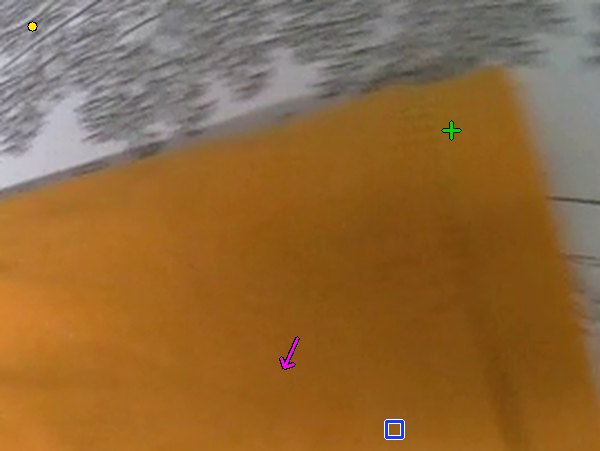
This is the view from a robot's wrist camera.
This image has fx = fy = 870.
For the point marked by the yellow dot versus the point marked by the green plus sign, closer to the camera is the point marked by the green plus sign.
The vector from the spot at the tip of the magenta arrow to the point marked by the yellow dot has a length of 108 mm.
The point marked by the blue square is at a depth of 158 mm.
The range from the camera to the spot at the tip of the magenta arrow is 166 mm.
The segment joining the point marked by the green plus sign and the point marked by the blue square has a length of 58 mm.
